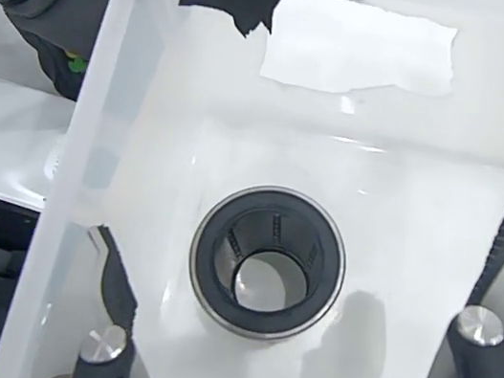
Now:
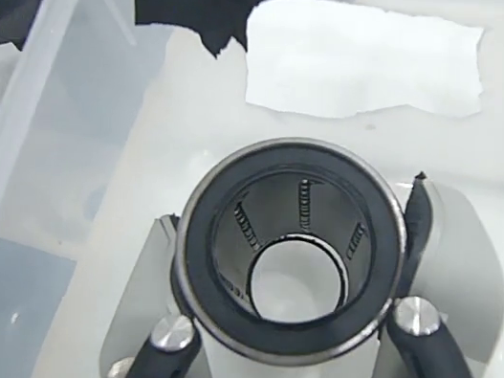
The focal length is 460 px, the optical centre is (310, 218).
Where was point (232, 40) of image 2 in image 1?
[261, 24]
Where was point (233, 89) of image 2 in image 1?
[249, 63]
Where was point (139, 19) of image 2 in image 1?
[182, 1]
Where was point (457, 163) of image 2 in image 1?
[428, 134]
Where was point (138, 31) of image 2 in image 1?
[179, 10]
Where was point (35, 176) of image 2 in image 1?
[108, 124]
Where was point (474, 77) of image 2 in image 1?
[448, 65]
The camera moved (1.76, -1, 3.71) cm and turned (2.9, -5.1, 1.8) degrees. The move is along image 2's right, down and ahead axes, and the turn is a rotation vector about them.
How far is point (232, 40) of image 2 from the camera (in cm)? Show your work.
Match in image 1: (261, 24)
Lens distortion: small
Without the rotation = (261, 24) rotated by (-2.9, 5.1, -1.8) degrees = (297, 53)
Parallax in x = 297 − 232 = 65 px
Pixels from centre = 297 − 310 = -13 px
Depth = (focal length × move right − pixels from centre × move ahead) / parallax = (460 × 1.76 − (-13) × 3.71) / 65 = (809.6 − (-48.23)) / 65 = 857.83 / 65 = 13.2 cm
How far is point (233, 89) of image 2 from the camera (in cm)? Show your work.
Match in image 1: (249, 63)
Lens distortion: small
Without the rotation = (249, 63) rotated by (-2.9, 5.1, -1.8) degrees = (287, 91)
Parallax in x = 287 − 233 = 54 px
Pixels from centre = 287 − 310 = -23 px
Depth = (focal length × move right − pixels from centre × move ahead) / parallax = (460 × 1.76 − (-23) × 3.71) / 54 = (809.6 − (-85.33)) / 54 = 894.93 / 54 = 16.6 cm
